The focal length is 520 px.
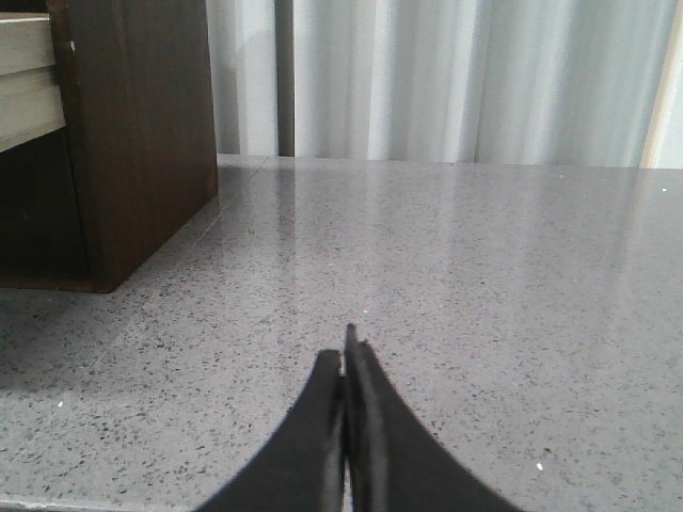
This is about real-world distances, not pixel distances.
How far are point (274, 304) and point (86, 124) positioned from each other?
162 mm

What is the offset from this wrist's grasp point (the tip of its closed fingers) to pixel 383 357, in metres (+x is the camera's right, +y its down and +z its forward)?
(0.023, 0.034, 0.185)

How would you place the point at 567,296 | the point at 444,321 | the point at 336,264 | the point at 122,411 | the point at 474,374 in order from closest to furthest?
the point at 122,411 → the point at 474,374 → the point at 444,321 → the point at 567,296 → the point at 336,264

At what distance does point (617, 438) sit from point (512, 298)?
5.50 inches

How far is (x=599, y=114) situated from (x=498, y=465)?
2.157 feet

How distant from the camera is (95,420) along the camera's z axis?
0.813 feet

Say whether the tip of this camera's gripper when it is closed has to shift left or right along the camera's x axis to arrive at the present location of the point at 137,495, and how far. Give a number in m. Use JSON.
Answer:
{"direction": "left", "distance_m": 0.082}

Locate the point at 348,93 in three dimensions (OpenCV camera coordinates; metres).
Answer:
(0.014, -0.214, 0.748)

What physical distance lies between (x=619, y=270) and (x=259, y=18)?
54.9 centimetres

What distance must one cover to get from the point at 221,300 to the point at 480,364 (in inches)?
6.88

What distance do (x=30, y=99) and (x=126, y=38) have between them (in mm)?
99

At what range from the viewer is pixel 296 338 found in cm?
31.7

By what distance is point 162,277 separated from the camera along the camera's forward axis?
1.275 ft

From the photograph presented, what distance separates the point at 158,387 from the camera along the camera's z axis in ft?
0.891

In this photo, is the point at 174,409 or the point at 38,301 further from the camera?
the point at 38,301

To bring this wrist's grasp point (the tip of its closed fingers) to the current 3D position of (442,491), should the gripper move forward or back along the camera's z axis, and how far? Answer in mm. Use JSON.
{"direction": "back", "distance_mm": 53}

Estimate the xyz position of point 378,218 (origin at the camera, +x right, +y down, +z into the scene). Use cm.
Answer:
(4.1, -2.6, 53.2)

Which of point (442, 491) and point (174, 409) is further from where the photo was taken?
point (174, 409)

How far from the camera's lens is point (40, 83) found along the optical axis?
0.295 m

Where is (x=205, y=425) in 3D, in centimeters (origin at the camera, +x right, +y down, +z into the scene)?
(-6.2, 8.5, 24.7)

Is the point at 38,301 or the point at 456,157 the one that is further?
the point at 456,157

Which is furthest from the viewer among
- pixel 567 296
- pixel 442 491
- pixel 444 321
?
pixel 567 296

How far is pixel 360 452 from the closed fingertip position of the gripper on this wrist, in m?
0.036

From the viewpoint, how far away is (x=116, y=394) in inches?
10.48

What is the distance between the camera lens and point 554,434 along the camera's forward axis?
24.7cm

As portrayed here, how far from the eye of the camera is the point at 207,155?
1.788 ft

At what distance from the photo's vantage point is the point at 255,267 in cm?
41.3
